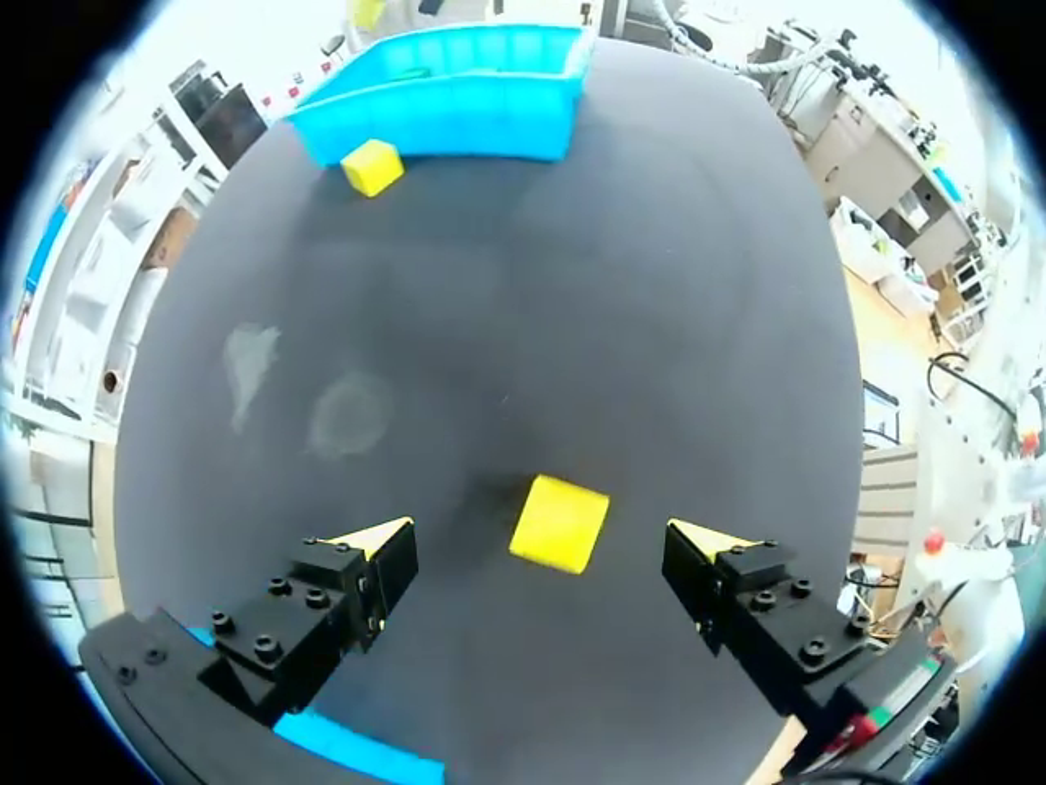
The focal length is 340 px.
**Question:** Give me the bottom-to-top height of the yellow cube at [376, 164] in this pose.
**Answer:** About 3.1cm

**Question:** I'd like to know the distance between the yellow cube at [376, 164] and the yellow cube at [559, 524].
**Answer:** About 24.6cm

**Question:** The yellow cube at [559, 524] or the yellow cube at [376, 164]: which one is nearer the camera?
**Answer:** The yellow cube at [559, 524]

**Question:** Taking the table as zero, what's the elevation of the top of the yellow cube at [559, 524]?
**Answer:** About 3.1cm

